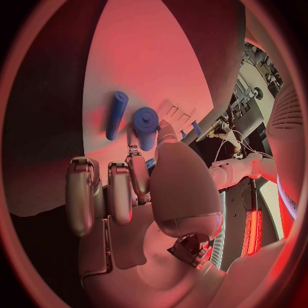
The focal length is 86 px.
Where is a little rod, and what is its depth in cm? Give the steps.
Location: (116, 115)
Endpoints: (109, 140), (122, 92)
Apparent size = sqrt((122 - 109)**2 + (140 - 92)**2) = 50 px
True size ~ 4.9 cm
Distance = focal length * true size / apparent size = 86 * 4.9 / 50 = 8.4 cm
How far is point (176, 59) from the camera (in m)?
0.073
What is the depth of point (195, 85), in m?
0.123
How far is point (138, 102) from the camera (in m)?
0.100
